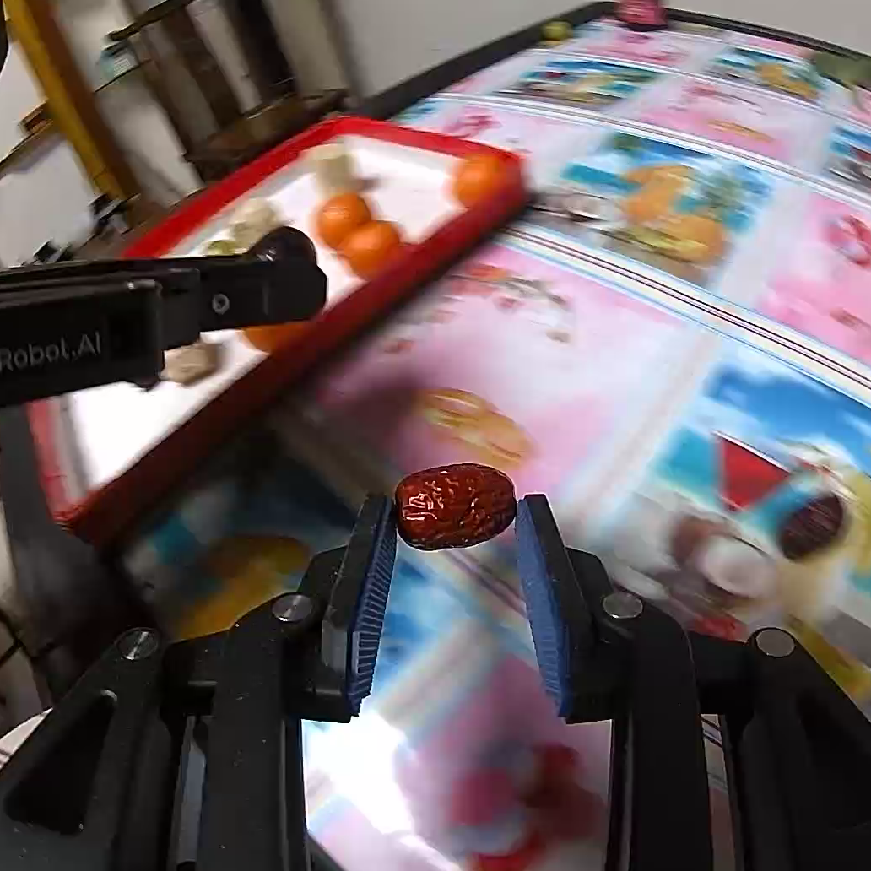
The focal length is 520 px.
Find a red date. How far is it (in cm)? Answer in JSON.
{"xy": [456, 506], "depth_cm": 11.8}
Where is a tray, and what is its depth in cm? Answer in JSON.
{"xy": [405, 285], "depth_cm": 24.5}
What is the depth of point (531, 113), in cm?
38.0
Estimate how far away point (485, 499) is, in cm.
12.0
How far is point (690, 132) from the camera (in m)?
0.319
